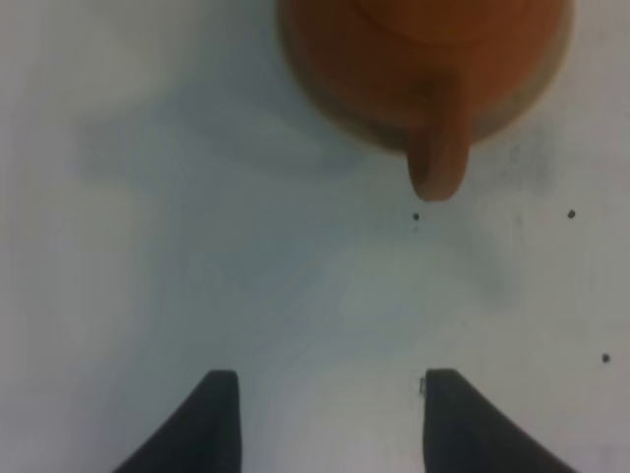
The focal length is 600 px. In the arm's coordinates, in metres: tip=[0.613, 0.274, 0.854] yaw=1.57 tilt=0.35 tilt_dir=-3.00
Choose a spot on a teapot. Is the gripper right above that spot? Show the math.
Teapot: at (423, 50)
Where the gripper would land: (341, 301)
Gap right in the picture ≈ 0.026 m
Gap up in the picture ≈ 0.083 m
Picture right, in the arm's axes = (cos(yaw), sin(yaw)) = (cos(1.57), sin(1.57)) = (0.001, 1.000)
Picture up, in the arm's axes = (-sin(yaw), cos(yaw)) = (-1.000, 0.001)
Move = gap right × picture right + gap up × picture up = 0.026 × (0.001, 1.000) + 0.083 × (-1.000, 0.001) = (-0.083, 0.026) m
Goal = tip + move = (0.613, 0.274) + (-0.083, 0.026) = (0.530, 0.300) m
Distance to move = √((-0.083)² + 0.026²) = 0.087 m
Lined up (within 0.02 m)? 0.087 ≥ 0.02, so no
